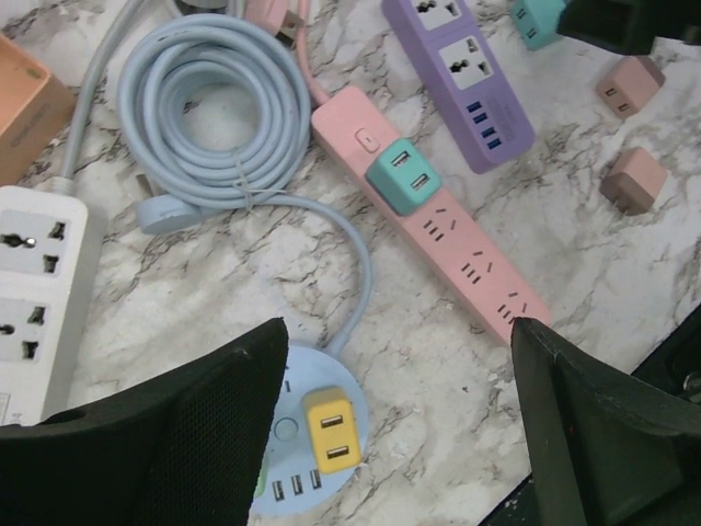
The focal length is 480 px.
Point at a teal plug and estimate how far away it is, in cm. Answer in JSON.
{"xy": [403, 178], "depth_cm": 29.0}
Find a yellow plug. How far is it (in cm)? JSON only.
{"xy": [330, 408], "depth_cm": 27.0}
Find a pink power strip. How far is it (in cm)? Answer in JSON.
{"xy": [355, 132], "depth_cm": 33.0}
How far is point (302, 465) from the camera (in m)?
0.306
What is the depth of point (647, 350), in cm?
42.7
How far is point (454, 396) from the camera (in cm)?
37.0
